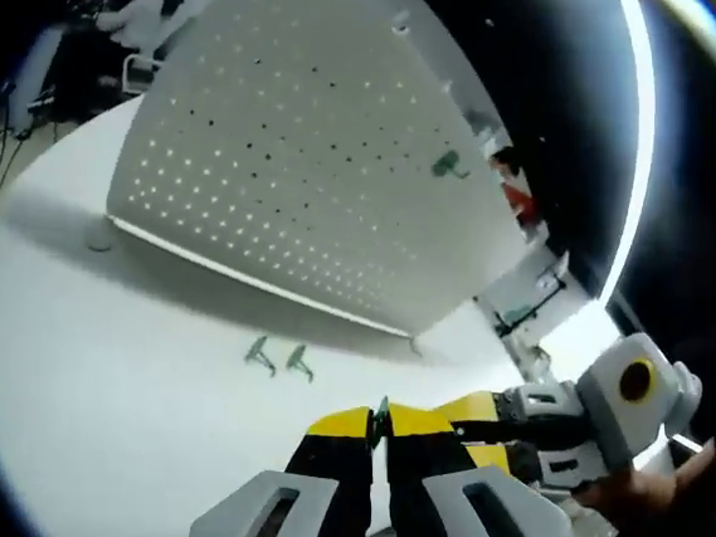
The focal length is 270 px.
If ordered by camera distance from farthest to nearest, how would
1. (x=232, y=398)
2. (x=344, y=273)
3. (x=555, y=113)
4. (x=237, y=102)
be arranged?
1. (x=555, y=113)
2. (x=344, y=273)
3. (x=232, y=398)
4. (x=237, y=102)

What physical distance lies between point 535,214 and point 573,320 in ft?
6.981

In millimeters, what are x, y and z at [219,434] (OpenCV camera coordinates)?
(-140, 160, 199)

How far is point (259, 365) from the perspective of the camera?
30.0 centimetres

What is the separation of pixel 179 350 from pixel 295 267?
208mm

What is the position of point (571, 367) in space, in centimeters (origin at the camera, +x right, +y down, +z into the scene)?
(382.1, 174.7, 340.1)

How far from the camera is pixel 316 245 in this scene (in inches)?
14.72

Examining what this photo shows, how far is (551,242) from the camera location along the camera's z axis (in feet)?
14.200

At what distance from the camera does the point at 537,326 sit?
13.460 ft

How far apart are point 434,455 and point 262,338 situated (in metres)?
0.297

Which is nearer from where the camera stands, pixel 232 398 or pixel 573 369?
pixel 232 398

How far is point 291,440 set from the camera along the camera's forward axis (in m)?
0.252

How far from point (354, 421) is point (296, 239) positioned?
0.974 ft

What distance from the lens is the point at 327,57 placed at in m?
0.202

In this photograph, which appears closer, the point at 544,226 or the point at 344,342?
the point at 344,342

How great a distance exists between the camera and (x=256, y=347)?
1.002 feet

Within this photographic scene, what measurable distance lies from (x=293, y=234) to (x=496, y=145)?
3.266m

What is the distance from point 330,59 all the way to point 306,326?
0.370 meters

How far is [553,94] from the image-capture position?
1.782m

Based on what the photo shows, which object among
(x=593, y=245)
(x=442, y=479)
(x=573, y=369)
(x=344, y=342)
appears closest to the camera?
(x=442, y=479)

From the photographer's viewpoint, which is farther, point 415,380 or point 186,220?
point 415,380

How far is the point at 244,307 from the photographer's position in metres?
0.346

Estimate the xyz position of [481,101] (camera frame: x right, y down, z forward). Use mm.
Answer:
(1502, -2138, 2620)
